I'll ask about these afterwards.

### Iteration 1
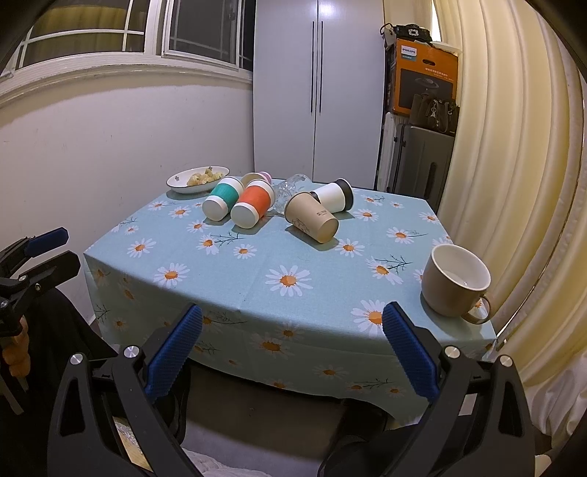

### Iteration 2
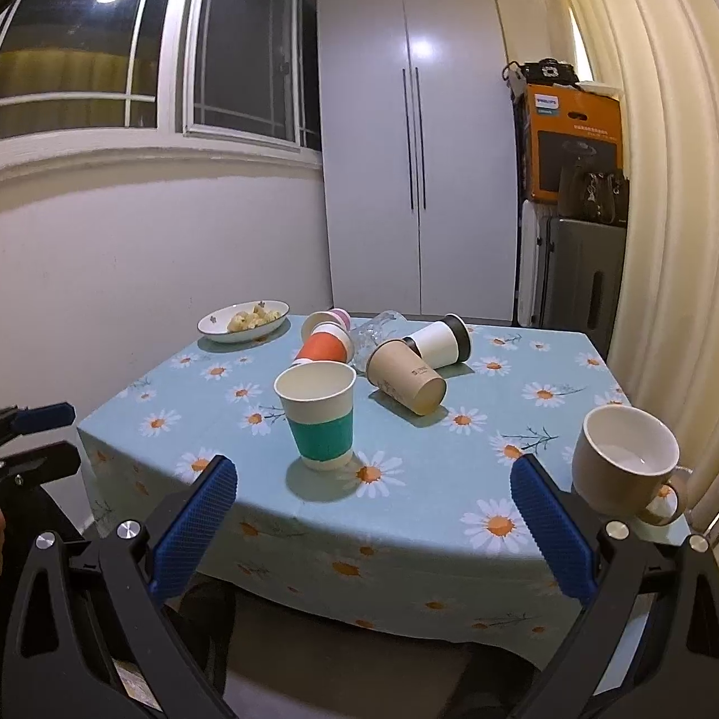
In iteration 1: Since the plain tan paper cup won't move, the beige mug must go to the left in the image to meet it.
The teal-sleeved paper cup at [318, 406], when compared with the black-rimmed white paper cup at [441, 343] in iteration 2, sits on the left.
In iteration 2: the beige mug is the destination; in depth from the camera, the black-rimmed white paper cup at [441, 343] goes closer
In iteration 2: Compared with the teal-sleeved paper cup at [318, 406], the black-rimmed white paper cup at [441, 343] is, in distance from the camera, farther.
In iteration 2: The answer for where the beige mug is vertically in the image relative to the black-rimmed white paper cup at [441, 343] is down.
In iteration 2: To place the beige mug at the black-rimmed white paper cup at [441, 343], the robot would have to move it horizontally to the left in the image.
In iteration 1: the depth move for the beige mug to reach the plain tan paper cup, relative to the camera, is farther
